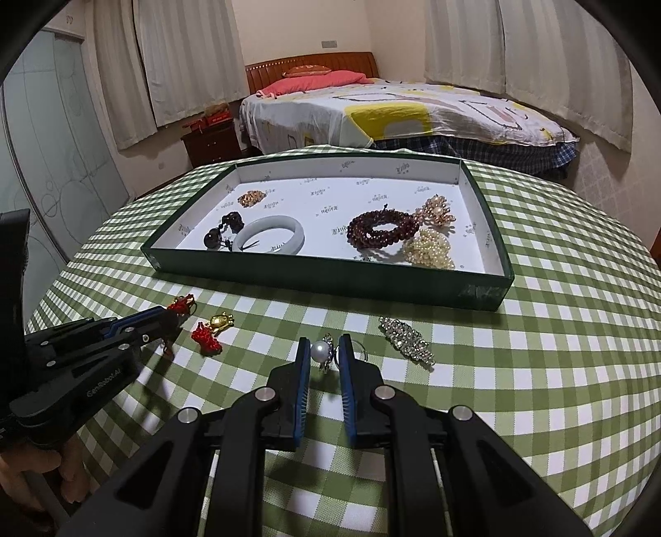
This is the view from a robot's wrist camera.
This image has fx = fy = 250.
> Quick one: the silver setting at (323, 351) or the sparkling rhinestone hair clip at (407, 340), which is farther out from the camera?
sparkling rhinestone hair clip
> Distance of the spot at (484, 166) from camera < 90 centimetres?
Yes
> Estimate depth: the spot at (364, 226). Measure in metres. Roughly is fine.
0.21
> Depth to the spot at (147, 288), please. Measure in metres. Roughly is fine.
0.23
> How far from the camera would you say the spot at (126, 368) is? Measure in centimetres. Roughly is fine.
10
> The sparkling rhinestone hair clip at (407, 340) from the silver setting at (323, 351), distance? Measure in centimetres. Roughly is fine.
6
